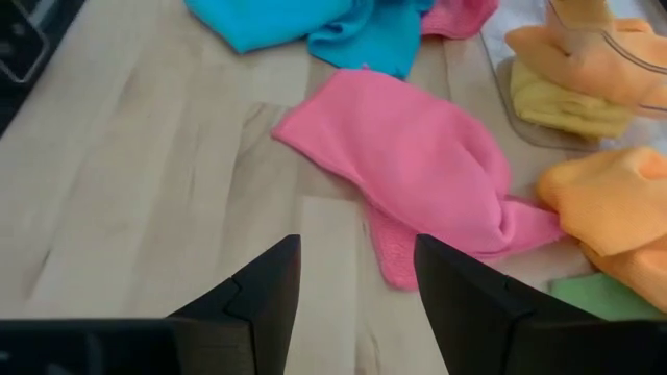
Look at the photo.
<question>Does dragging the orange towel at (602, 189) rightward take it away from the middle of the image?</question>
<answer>Yes.</answer>
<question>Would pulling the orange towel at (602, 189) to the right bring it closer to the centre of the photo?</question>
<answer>No.</answer>
